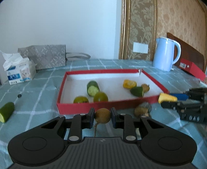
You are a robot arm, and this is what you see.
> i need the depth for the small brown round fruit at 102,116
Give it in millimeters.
125 mm
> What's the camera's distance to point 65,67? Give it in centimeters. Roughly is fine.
47 cm
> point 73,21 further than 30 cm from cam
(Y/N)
Y
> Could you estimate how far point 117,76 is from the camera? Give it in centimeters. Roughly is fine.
39 cm
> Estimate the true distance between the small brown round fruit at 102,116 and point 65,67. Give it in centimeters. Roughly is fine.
42 cm
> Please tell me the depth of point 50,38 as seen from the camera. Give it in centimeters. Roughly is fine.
63 cm
